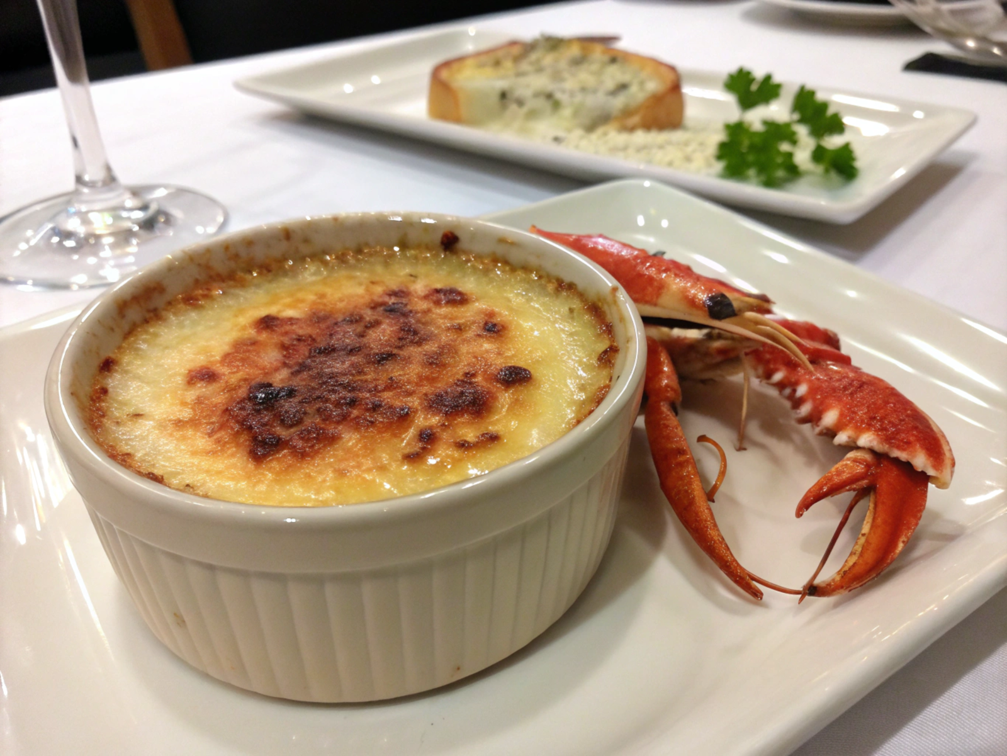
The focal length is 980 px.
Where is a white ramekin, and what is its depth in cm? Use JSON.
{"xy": [372, 552], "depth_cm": 15.3}
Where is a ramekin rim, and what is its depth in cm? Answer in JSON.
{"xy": [365, 508], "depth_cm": 15.1}
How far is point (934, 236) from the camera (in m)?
0.285
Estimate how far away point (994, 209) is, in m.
0.298
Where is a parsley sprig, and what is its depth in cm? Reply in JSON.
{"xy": [780, 135], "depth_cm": 30.6}
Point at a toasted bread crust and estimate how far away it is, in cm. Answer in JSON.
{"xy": [630, 120], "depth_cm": 35.9}
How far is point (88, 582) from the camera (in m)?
0.187
